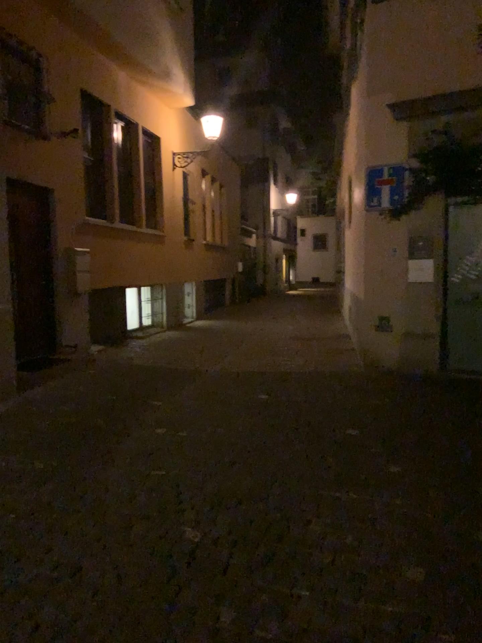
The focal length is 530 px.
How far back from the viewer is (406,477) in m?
3.61

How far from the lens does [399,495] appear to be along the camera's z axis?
11.0ft

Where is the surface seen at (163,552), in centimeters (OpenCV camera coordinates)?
(-40, 125, 280)

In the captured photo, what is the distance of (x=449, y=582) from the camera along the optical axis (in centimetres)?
250

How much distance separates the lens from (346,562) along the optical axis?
106 inches

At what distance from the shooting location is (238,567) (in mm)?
2664

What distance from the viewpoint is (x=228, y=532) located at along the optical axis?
2982 millimetres

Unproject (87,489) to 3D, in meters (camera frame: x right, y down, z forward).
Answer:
(-1.00, 1.16, 3.52)

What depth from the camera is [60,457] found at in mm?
4059

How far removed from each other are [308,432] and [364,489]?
44.4 inches

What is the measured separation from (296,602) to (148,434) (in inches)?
96.6

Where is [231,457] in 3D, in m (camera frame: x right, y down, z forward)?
(-0.07, 1.08, 4.05)

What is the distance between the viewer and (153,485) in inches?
141

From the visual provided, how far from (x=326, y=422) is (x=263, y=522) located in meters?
1.83

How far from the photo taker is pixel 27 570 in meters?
2.62
